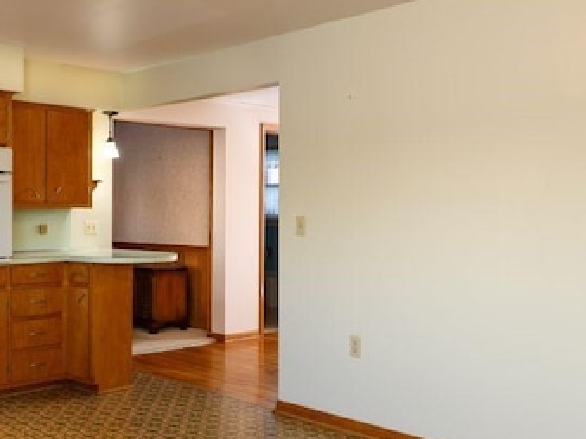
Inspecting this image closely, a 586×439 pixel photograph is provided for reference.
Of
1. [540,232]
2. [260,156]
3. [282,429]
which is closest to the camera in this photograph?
[540,232]

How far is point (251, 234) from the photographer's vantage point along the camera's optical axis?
23.3 feet

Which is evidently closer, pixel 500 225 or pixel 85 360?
pixel 500 225

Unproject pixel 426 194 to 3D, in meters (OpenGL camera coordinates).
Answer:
(0.69, 0.13, -3.93)

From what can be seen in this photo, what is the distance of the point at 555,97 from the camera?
3.48 m

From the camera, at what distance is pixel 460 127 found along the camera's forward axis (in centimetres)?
380

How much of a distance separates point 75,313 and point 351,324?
1996mm

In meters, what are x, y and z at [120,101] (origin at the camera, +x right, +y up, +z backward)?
(-1.43, 0.98, -5.80)

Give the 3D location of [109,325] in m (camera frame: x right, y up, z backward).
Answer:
(-1.27, -0.74, -4.87)

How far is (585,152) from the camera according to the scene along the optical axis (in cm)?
340

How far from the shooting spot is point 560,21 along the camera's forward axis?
3.47 metres

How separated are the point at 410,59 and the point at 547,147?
0.89m

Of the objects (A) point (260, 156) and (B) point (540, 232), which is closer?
(B) point (540, 232)

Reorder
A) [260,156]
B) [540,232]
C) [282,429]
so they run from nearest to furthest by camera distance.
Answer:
1. [540,232]
2. [282,429]
3. [260,156]

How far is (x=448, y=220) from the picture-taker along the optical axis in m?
3.85

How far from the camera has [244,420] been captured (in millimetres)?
4345

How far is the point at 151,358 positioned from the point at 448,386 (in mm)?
2987

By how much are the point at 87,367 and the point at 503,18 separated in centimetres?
338

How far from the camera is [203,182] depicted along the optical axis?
713 centimetres

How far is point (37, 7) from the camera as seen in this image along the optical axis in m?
3.82

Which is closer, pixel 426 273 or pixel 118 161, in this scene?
pixel 426 273

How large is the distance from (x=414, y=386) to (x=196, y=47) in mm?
2610

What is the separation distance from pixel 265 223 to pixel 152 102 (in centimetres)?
224
